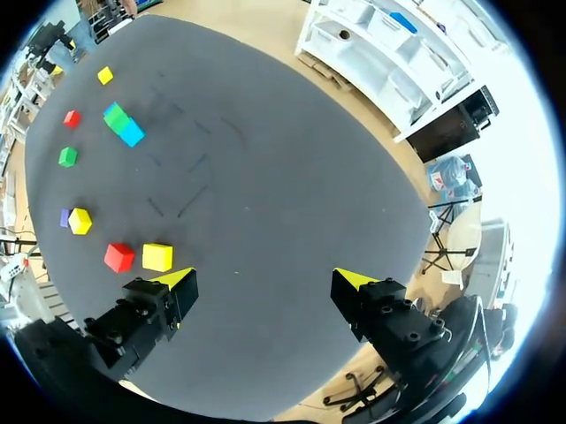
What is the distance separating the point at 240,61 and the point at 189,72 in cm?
10.0

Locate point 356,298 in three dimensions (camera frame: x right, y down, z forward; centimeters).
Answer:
(4.2, 4.5, 7.6)

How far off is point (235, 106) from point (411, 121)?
1.523 meters

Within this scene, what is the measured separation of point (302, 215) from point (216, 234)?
118 mm

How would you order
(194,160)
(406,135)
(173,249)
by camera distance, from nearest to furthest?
1. (173,249)
2. (194,160)
3. (406,135)

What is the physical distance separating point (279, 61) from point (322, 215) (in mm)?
310

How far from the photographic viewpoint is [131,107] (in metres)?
0.238

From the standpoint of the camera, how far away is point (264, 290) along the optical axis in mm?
229

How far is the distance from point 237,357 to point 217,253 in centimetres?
16.5

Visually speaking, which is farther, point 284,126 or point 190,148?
point 284,126

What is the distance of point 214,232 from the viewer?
9.11 inches

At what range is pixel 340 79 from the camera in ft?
3.801

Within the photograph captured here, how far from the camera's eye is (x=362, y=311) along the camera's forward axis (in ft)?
0.226

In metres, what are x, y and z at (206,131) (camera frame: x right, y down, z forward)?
(-0.096, -0.111, 0.251)

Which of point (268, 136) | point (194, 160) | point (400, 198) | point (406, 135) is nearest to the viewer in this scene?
point (194, 160)

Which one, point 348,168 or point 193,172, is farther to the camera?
point 348,168

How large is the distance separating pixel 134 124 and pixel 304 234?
302 mm

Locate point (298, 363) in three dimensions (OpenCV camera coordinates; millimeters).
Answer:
(43, 251, 215)

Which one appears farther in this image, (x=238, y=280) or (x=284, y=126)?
(x=284, y=126)

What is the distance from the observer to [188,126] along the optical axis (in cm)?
24.8

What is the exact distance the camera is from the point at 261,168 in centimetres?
25.4

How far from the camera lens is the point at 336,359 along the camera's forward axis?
0.223 m

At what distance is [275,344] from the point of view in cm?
21.7
